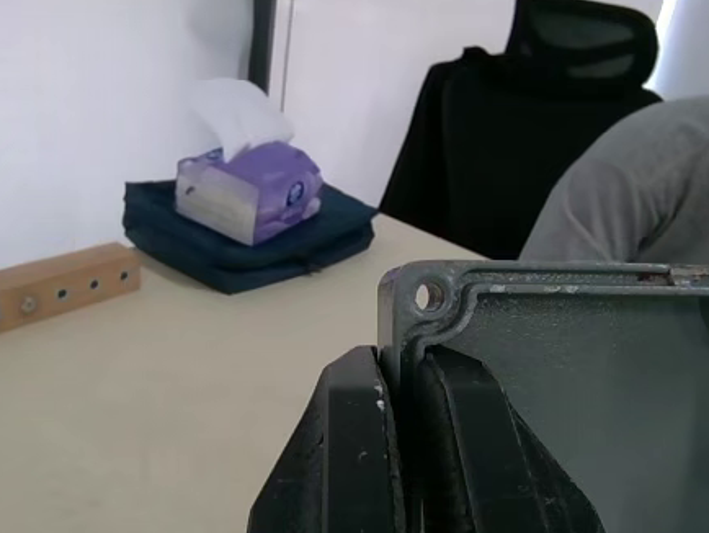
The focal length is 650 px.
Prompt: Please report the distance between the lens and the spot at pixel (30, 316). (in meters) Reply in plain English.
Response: In this image, the depth of the spot at pixel (30, 316) is roughly 0.473 m.

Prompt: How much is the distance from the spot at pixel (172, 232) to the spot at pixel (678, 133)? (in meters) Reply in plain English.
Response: Between the spot at pixel (172, 232) and the spot at pixel (678, 133), the distance is 0.640 m.

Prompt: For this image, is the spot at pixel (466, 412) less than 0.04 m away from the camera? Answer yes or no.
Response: No.

